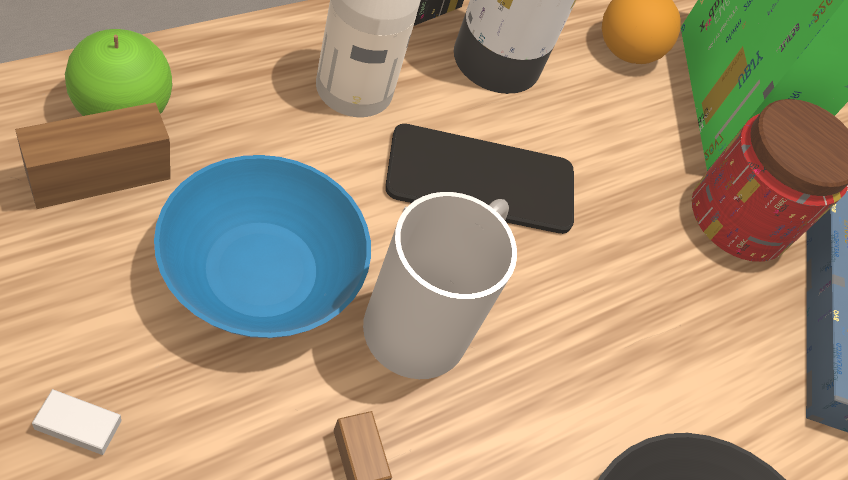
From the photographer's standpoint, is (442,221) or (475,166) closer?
(442,221)

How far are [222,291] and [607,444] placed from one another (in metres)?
0.267

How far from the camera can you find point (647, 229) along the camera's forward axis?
0.688 metres

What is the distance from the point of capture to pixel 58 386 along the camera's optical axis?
52.5 cm

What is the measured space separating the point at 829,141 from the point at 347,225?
0.344 m

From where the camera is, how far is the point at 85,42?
0.591 m

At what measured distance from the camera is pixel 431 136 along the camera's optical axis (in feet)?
2.228

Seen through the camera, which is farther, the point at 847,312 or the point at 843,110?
the point at 843,110

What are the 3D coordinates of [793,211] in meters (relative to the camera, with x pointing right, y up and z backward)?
(0.259, 0.020, -0.631)

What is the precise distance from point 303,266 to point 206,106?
0.151 metres

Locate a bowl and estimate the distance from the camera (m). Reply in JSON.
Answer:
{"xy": [262, 246], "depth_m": 0.601}

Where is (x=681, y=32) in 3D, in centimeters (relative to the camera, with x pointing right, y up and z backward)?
(23.5, 18.9, -82.1)

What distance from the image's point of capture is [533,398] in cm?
58.9

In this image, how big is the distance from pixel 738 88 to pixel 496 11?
7.92 inches

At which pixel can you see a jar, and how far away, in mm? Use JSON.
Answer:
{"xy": [773, 180], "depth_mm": 624}

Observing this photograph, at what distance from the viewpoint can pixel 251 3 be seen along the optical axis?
1650mm

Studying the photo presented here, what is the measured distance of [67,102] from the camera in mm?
633

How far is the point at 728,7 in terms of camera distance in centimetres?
73.8
